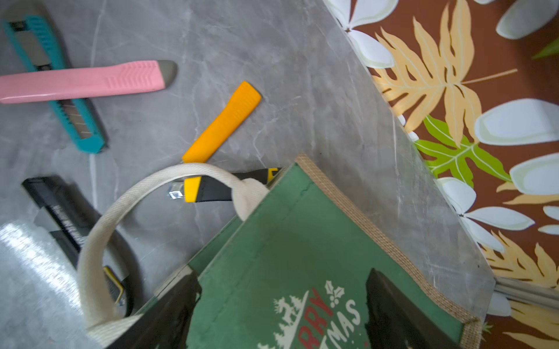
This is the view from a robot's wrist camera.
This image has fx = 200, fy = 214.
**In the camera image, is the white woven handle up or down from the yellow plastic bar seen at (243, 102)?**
down

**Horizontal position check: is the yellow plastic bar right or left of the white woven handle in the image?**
right

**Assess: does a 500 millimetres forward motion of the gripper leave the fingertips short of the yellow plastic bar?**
no

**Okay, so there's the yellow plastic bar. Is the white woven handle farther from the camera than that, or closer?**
closer

